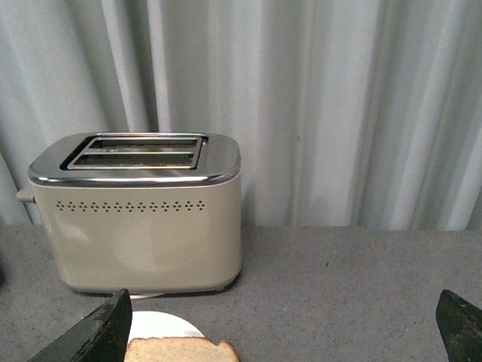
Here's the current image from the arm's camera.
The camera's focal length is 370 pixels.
Operator: width of the toaster more than 200 millimeters? Return a boolean.
Robot: true
Operator: Which is it in the photo: is the toaster up or down from the plate located at (148,324)?
Robot: up
